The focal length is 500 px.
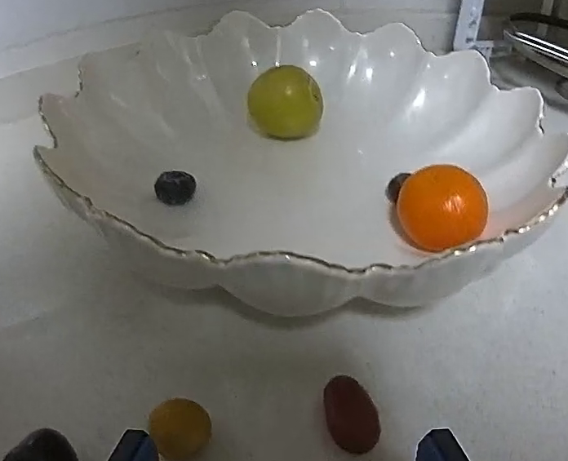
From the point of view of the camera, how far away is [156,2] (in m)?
0.394

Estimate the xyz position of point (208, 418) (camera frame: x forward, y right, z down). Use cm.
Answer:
(16.8, -2.7, 6.6)

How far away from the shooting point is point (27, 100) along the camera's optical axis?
38.0cm

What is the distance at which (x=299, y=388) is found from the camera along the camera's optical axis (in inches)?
7.58

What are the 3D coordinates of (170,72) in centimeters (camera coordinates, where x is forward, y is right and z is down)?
(33.1, -7.7, -11.1)

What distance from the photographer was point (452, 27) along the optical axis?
1.698ft

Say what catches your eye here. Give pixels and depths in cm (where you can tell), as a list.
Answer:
- dark red oval fruit [351,414]: 17.0 cm
- green round fruit [285,102]: 30.5 cm
- white scalloped bowl [304,286]: 16.3 cm
- orange [442,206]: 22.6 cm
- small dark berry [397,186]
- yellow-brown round fruit [180,427]: 16.0 cm

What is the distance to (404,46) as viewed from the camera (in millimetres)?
345

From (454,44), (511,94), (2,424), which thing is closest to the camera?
(2,424)

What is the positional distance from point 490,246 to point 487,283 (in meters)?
0.095

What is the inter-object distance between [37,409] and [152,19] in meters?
0.339

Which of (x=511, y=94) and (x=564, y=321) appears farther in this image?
(x=511, y=94)

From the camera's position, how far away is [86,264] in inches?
9.70

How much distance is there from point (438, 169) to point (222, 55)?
0.621 ft

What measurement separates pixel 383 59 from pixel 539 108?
0.123 m

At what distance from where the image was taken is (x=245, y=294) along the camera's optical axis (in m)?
0.179

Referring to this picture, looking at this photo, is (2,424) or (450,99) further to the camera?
(450,99)

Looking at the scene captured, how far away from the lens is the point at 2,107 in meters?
0.371
